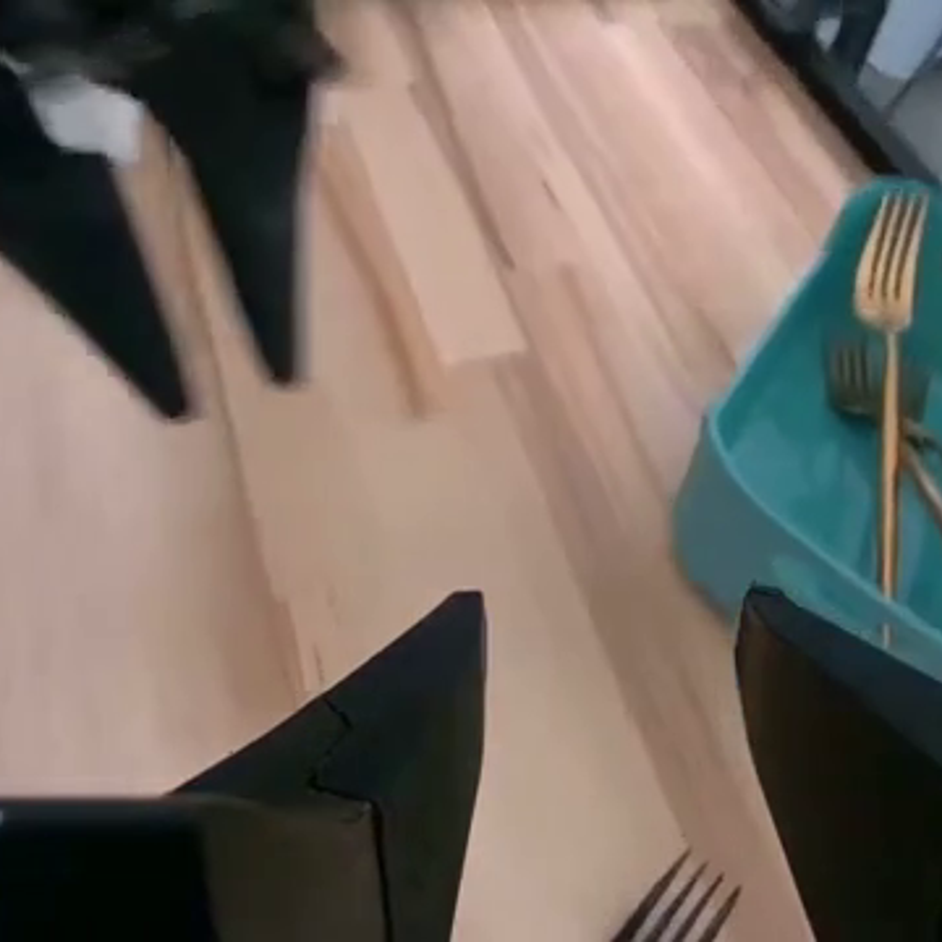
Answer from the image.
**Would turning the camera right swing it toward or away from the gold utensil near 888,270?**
Toward.

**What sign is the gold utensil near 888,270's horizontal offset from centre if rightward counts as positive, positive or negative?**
Positive.

